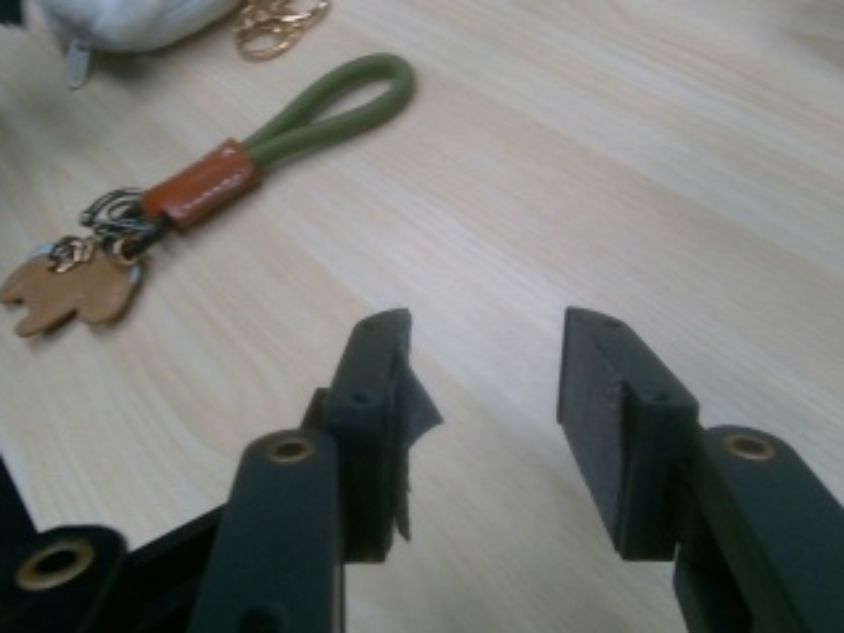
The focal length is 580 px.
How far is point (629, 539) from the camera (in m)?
0.08
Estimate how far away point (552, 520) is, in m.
0.13
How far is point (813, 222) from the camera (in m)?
0.14
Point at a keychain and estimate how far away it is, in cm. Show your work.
Pixel: (80, 275)
Edge pixels: (17, 325), (383, 56)
Size in pixels = √((383 - 17)² + (325 - 56)²) = 454 px
Actual size ≈ 15.6 cm
Depth = focal length × actual size / size in pixels = 580 × 15.6 / 454 = 19.9 cm
